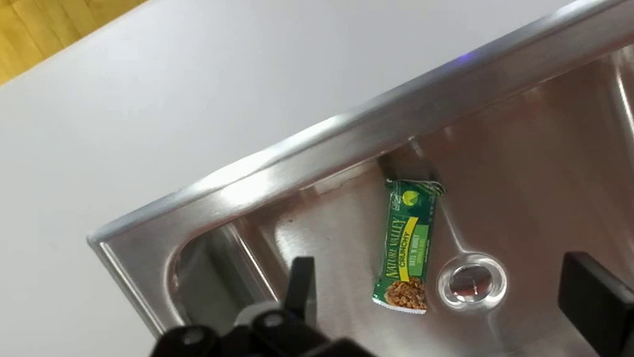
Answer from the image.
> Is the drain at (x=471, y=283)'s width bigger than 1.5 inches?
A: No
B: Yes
B
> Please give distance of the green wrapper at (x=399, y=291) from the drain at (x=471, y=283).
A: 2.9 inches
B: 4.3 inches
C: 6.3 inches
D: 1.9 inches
A
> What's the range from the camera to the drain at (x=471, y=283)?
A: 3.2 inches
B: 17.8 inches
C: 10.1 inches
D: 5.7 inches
B
